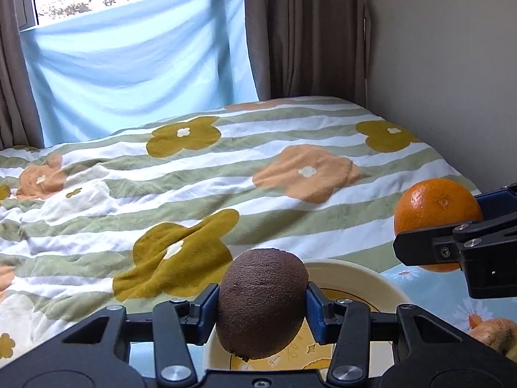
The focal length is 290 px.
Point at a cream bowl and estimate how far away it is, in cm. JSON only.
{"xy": [368, 285], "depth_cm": 27.0}
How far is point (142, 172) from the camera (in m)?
0.811
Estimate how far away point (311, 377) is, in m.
0.062
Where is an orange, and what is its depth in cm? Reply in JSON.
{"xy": [436, 209], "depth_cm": 13.1}
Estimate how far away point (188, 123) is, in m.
0.992
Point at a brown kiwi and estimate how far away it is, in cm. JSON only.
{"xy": [261, 302], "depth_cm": 12.2}
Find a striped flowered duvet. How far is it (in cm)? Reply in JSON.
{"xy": [188, 187], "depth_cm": 74.6}
